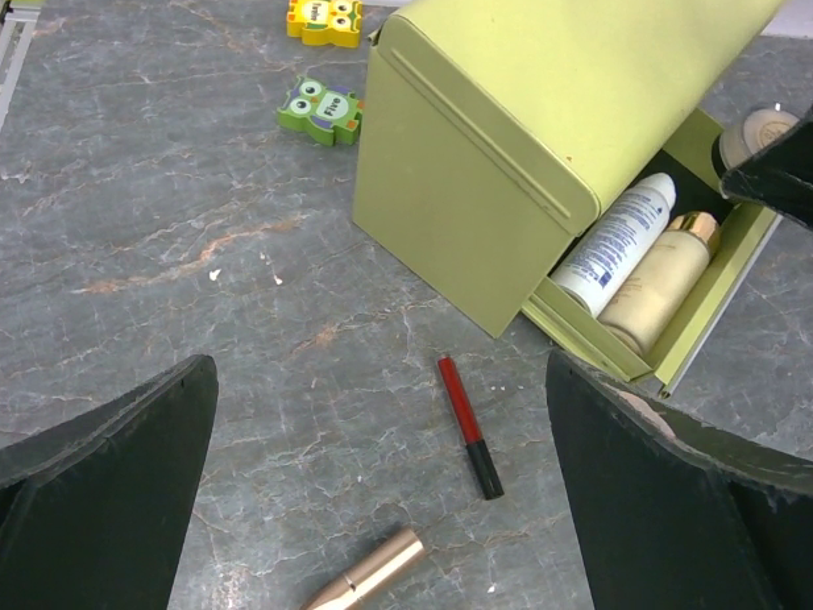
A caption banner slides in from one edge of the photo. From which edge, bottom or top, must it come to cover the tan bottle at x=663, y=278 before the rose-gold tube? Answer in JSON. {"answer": "top"}
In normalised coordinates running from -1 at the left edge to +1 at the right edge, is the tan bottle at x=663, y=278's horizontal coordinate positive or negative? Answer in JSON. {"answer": "positive"}
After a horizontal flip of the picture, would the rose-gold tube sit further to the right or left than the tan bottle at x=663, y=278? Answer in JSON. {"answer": "right"}
